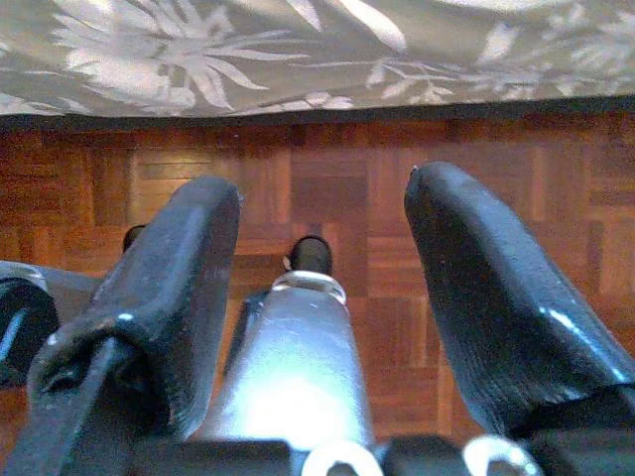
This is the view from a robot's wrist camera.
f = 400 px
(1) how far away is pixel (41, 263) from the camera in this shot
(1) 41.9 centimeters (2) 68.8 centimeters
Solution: 2
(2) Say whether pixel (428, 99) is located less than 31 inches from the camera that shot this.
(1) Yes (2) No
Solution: 1
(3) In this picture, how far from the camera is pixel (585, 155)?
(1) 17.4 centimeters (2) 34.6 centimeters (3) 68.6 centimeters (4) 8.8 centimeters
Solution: 3
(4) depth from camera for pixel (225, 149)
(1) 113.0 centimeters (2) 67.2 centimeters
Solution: 2
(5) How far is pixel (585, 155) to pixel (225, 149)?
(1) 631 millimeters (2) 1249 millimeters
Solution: 1
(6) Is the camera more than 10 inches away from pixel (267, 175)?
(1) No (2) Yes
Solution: 2
